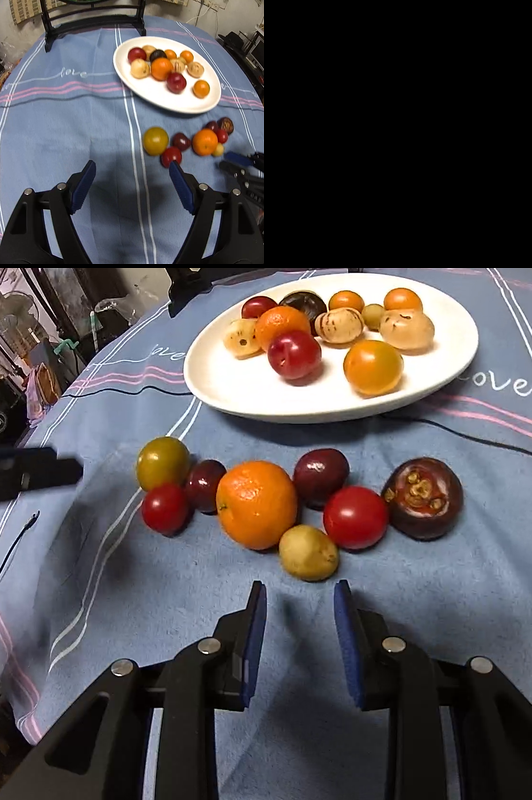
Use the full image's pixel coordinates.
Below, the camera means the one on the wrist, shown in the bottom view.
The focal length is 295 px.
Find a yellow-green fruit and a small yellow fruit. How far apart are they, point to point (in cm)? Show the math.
Yellow-green fruit: pixel (162, 463), depth ≈ 17.4 cm
Small yellow fruit: pixel (308, 552), depth ≈ 12.9 cm
Offset across the image ≈ 10.6 cm
Depth offset = 17.4 - 12.9 = 4.5 cm
Straight-line distance = √(offset across the image² + depth offset²) = √(10.6² + 4.5²) = 11.5 cm
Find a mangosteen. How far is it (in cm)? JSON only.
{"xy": [423, 497], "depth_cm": 13.2}
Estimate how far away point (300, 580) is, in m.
0.144
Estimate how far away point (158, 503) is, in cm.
16.1
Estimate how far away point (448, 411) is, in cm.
17.1
